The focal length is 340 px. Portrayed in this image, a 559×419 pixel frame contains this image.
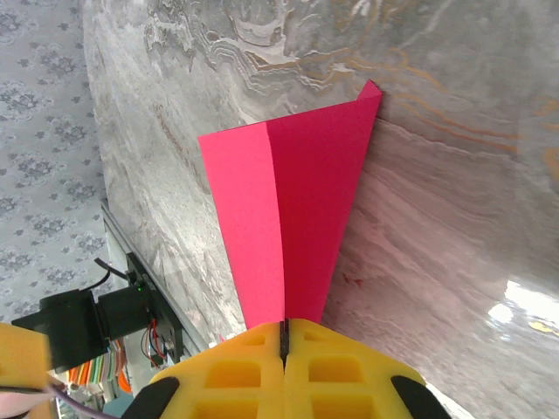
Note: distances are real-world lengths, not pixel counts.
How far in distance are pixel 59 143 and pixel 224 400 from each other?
0.694 metres

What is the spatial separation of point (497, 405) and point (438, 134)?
3.61 inches

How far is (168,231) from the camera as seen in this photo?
365mm

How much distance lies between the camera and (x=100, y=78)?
0.470 metres

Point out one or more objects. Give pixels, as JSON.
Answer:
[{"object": "sheet", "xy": [297, 201]}]

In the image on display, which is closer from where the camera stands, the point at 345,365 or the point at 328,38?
the point at 345,365

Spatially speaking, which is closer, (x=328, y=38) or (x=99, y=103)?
(x=328, y=38)

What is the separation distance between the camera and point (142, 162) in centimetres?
38.8

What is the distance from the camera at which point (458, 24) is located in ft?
0.321

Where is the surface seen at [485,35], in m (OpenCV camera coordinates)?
(0.056, -0.048, 0.093)

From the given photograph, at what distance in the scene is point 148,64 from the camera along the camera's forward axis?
31.0 cm

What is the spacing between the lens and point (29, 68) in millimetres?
549

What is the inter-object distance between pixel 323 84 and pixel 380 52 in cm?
3.0

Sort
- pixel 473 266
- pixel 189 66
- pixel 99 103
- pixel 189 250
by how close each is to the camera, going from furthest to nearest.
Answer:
1. pixel 99 103
2. pixel 189 250
3. pixel 189 66
4. pixel 473 266

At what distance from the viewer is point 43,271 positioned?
0.671m

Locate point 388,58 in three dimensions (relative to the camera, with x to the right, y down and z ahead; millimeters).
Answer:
(37, -53, 118)

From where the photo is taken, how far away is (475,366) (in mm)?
116

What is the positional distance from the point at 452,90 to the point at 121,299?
0.456m
